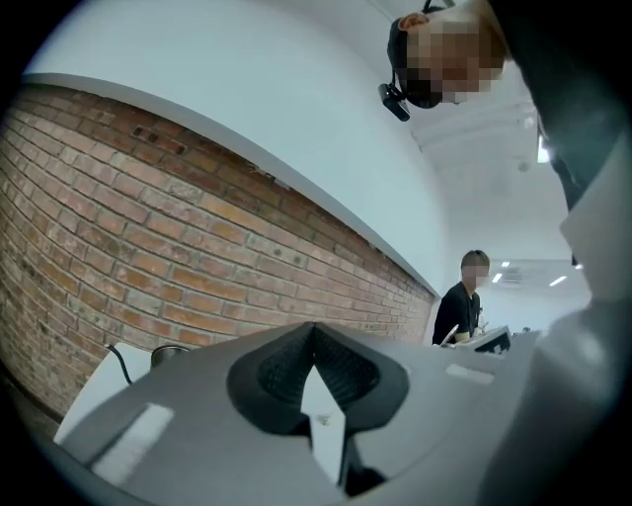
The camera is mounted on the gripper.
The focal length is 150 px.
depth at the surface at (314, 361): 4 inches.
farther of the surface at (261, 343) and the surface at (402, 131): The surface at (402, 131).
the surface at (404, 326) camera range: 49 inches.
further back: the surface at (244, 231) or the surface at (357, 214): The surface at (357, 214).
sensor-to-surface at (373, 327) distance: 35 inches.
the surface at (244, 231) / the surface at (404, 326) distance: 62 inches.
